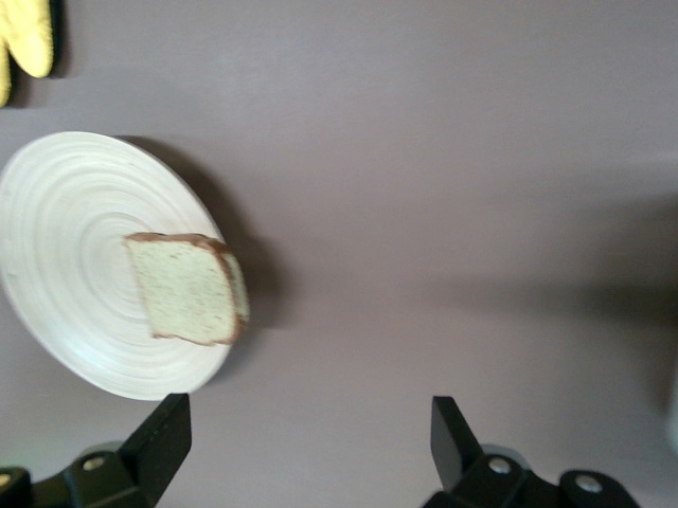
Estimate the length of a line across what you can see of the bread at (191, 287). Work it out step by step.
Actual size ≈ 11.1 cm
Opposite edges: (176, 235), (209, 344)
Apparent size = √((209 − 176)² + (344 − 235)²) = 114 px
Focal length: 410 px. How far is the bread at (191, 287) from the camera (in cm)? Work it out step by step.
Distance from the camera = focal length × actual size ÷ apparent size = 410 × 11.1 ÷ 114 = 39.9 cm
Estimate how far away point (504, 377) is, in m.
0.388
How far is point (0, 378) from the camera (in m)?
0.602
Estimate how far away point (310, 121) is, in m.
0.360
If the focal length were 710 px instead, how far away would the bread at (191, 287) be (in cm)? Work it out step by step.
Distance from the camera = focal length × actual size ÷ apparent size = 710 × 11.1 ÷ 114 = 69.1 cm
